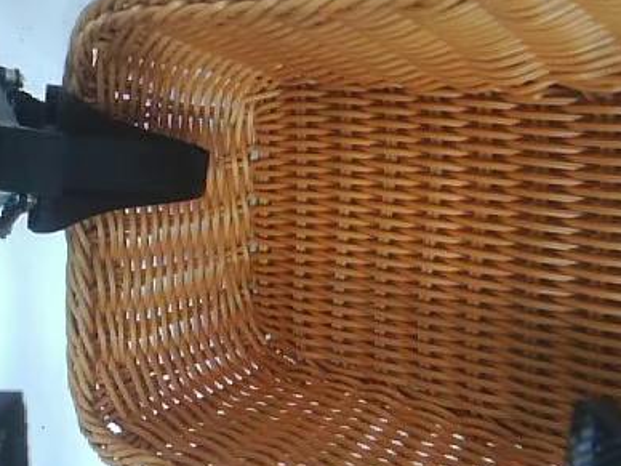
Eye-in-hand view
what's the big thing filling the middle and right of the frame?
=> It's a brown wicker basket.
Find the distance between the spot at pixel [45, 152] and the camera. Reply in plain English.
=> Its depth is about 281 mm.
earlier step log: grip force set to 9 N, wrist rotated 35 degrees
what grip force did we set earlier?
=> The grip force was set to 9 N.
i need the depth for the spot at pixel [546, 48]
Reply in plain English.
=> Roughly 244 mm.
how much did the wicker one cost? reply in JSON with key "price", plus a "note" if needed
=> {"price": null, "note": "can't tell the price from a photo"}
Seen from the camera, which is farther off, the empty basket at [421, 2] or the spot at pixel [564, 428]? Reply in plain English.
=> The spot at pixel [564, 428] is more distant.
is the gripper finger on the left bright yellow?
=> no, it's black
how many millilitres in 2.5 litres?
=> 2.5 litres is 2500 millilitres.
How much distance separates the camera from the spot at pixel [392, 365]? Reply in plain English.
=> The camera is 330 mm from the spot at pixel [392, 365].
